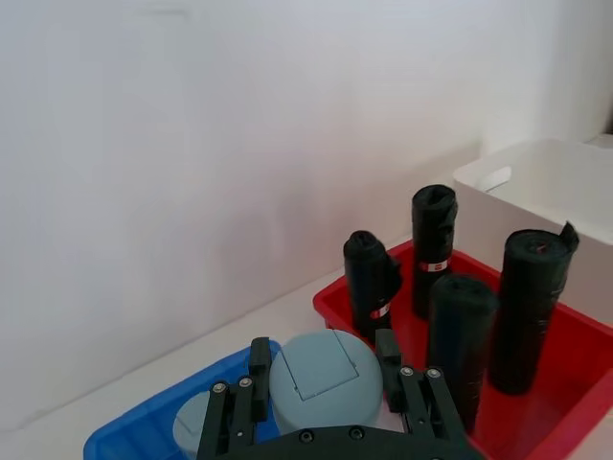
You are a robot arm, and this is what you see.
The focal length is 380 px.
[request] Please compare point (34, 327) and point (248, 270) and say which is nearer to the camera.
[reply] point (34, 327)
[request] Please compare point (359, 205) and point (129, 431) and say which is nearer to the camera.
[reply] point (129, 431)
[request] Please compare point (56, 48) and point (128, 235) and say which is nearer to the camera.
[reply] point (56, 48)
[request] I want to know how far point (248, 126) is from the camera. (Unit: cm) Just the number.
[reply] 40
